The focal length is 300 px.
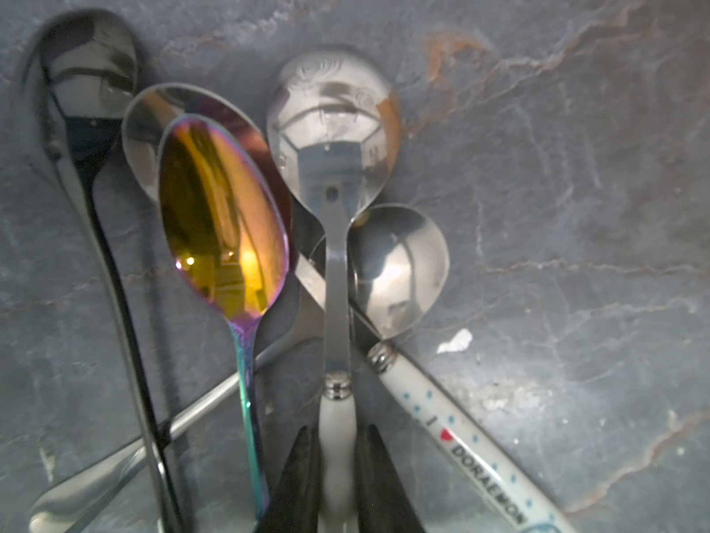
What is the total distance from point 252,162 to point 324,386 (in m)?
0.062

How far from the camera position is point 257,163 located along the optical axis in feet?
0.262

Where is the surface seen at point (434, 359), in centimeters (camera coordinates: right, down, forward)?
(2.5, 2.8, 9.8)

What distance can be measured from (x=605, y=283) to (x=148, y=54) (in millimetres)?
158

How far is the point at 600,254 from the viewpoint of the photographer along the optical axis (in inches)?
3.81

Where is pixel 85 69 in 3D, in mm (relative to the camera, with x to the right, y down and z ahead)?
(-81, -55, 85)

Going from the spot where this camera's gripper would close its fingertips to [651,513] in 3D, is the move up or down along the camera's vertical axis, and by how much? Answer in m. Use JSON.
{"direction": "down", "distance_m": 0.024}

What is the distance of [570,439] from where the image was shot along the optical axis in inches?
3.94

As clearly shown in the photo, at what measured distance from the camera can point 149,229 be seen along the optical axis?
0.093 m

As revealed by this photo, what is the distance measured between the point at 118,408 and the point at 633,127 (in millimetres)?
184

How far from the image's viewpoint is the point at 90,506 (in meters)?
0.097

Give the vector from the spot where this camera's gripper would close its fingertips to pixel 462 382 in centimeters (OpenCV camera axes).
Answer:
(4.0, -1.6, 0.4)

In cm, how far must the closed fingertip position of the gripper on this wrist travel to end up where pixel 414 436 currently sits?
2.6

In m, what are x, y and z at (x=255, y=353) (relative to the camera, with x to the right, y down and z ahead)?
(-0.033, 0.027, 0.095)

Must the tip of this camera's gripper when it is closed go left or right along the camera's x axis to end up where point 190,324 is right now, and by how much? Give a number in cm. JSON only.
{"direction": "left", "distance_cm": 4.9}

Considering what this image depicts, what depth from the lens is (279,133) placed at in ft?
0.268

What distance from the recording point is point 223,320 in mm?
95

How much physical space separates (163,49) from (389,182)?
81 mm

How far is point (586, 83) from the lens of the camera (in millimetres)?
94

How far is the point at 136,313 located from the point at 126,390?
0.025 m

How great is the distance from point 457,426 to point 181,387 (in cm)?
8.9

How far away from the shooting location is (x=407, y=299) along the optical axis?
0.092 metres
